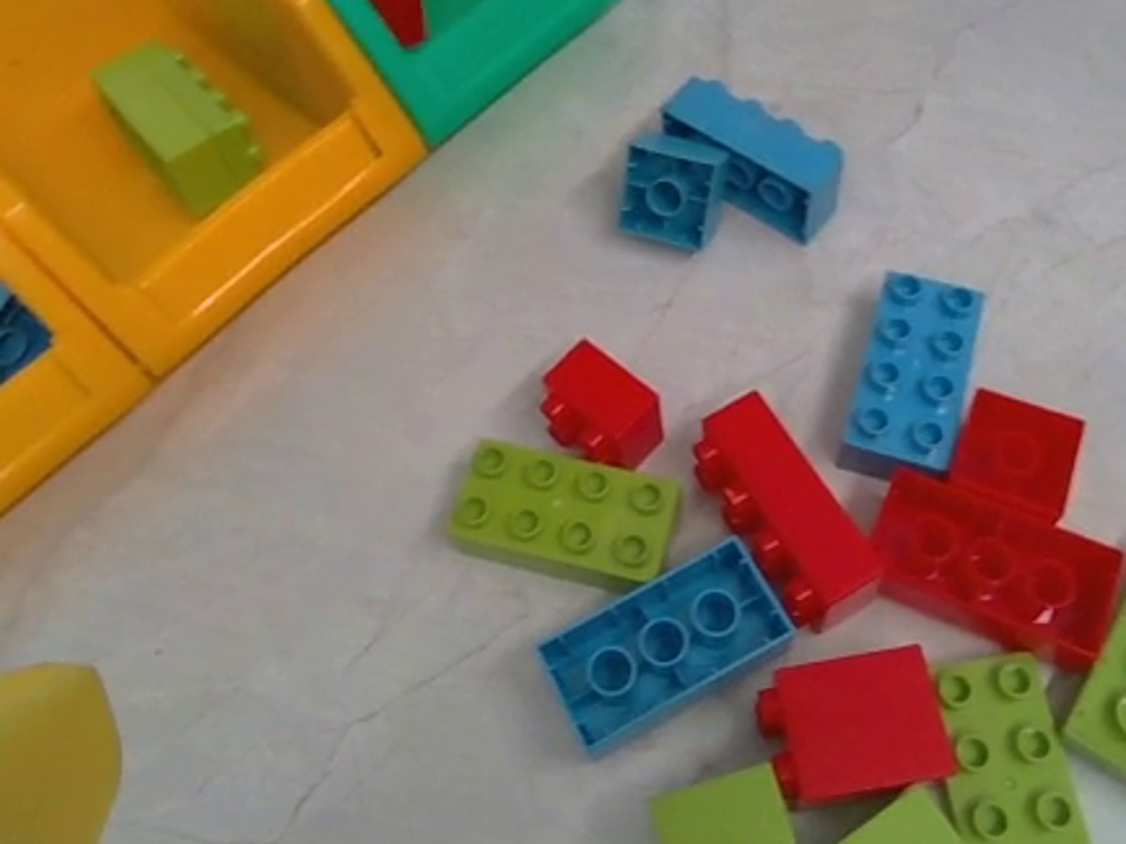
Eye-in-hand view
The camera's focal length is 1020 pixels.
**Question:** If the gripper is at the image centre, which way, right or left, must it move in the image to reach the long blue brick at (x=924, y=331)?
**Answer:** right

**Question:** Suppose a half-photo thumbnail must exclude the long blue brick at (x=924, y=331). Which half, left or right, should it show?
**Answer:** left

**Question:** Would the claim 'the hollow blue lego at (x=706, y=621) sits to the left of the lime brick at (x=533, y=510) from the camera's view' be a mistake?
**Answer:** yes

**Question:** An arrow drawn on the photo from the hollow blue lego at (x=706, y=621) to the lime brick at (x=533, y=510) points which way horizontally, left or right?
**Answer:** left

